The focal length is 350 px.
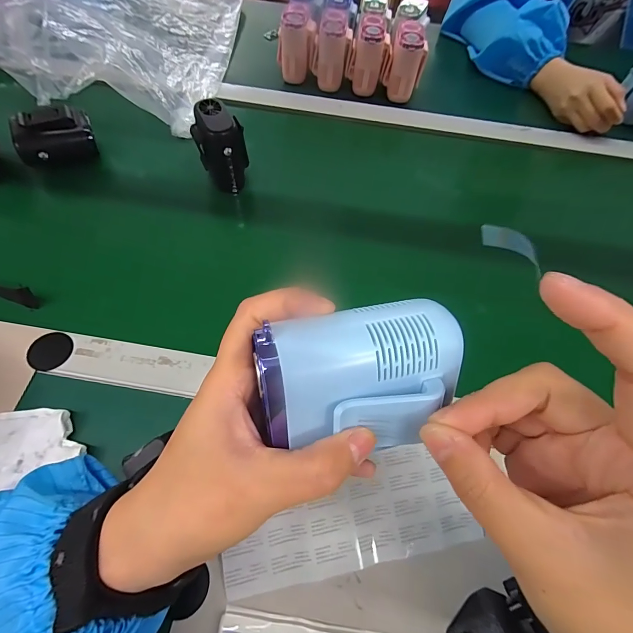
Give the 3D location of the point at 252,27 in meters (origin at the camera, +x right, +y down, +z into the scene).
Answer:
(-0.130, -0.594, 0.725)

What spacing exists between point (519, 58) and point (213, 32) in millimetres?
525

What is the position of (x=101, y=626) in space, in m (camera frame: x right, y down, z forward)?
(-0.090, 0.129, 0.147)

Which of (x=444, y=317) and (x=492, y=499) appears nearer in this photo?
(x=492, y=499)

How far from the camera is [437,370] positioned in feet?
0.453

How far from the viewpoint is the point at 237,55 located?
0.734 metres

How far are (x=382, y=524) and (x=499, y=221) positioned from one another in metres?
0.997

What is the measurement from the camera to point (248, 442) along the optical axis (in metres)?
0.135

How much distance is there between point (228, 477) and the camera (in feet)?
0.415

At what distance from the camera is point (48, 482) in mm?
178

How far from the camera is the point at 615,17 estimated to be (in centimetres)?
71.0

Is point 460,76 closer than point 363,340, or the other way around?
point 363,340

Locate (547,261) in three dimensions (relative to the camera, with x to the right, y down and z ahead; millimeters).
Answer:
(658, -157, 1007)

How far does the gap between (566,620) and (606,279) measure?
3.481 feet

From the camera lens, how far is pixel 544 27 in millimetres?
555

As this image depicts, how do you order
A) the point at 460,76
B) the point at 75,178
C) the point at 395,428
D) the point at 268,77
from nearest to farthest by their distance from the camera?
the point at 395,428 < the point at 75,178 < the point at 460,76 < the point at 268,77

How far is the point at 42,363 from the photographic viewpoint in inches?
12.68

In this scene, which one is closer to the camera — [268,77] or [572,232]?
[268,77]

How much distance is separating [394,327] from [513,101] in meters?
0.729

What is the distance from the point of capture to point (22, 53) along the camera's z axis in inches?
21.21

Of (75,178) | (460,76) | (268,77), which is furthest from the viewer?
(268,77)

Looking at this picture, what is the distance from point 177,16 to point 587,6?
802 millimetres

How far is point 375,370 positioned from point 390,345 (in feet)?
0.035
